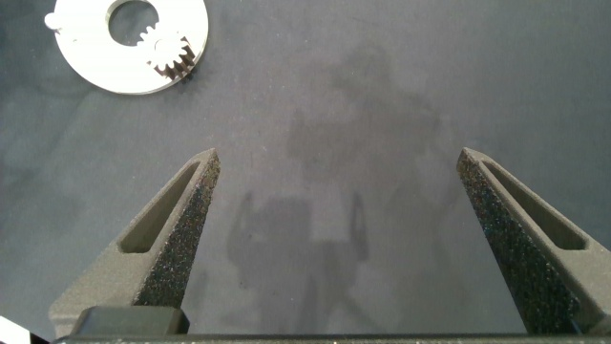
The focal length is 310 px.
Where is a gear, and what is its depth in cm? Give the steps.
Pixel: (170, 56)
Endpoints: (153, 67), (181, 34)
Span in pixels = sqrt((181 - 153)**2 + (67 - 34)**2) = 43 px
Real span ~ 3.9 cm
Distance from the camera = focal length * real span / span in pixels = 310 * 3.9 / 43 = 28.1 cm
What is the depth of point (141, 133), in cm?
29.5
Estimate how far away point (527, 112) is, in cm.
32.5
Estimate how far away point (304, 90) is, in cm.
30.9
